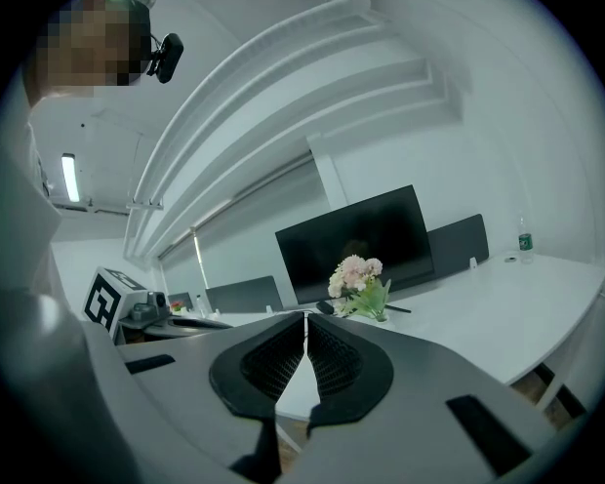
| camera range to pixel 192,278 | 1744 mm |
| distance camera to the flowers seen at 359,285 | 312 mm |
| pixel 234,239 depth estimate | 1334 mm |
